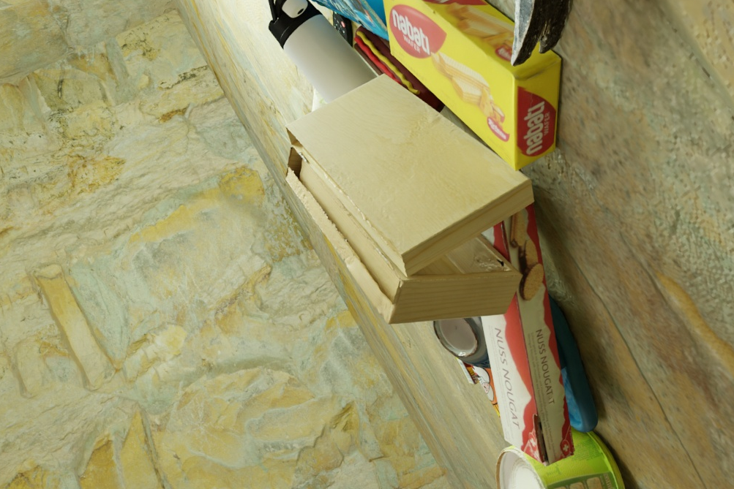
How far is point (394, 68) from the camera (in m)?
0.697
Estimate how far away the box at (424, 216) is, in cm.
62.1
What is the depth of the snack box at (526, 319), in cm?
64.5
